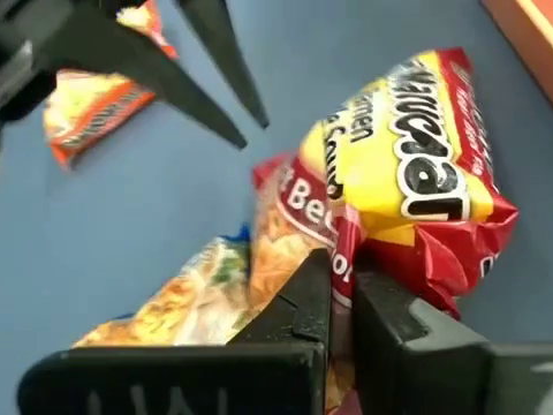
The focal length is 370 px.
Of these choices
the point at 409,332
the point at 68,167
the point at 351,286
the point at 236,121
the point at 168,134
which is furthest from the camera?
the point at 68,167

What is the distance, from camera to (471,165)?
0.095 meters

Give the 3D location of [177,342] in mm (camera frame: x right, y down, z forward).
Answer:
(-37, 52, 146)

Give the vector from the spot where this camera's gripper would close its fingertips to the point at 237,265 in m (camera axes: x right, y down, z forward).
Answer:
(-0.034, 0.005, 0.042)

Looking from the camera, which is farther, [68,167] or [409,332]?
[68,167]

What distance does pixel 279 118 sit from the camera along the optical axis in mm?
223

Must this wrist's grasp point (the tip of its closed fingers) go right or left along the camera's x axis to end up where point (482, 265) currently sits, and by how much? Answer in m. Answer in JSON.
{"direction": "right", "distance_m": 0.031}

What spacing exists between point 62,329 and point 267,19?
25.1 centimetres

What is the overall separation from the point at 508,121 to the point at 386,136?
0.081 metres

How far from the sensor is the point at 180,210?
0.233 m

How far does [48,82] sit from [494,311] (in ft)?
0.702

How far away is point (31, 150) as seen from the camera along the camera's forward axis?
398 mm

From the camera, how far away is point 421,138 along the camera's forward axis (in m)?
0.099

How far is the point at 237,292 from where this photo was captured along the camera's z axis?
14.3 cm

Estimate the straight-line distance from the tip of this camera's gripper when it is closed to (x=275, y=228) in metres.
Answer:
0.025

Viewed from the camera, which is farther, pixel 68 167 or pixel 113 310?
pixel 68 167

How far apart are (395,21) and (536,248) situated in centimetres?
14.8

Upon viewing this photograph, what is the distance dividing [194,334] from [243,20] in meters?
0.247

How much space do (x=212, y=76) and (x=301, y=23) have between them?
7.5cm

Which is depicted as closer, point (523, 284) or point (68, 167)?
point (523, 284)

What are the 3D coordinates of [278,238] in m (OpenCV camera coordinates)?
(0.001, 0.010, 0.119)

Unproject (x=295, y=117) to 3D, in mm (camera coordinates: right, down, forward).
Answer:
(11, -52, 216)

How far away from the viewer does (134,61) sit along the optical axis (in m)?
0.142

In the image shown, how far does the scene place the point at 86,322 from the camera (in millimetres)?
233

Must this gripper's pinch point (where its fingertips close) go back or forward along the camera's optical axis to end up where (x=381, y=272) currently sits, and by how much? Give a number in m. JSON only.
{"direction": "back", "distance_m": 0.022}

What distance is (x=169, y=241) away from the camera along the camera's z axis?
0.741 ft

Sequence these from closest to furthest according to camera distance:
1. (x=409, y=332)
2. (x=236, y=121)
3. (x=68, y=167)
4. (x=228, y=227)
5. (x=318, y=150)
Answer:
(x=409, y=332) < (x=318, y=150) < (x=228, y=227) < (x=236, y=121) < (x=68, y=167)
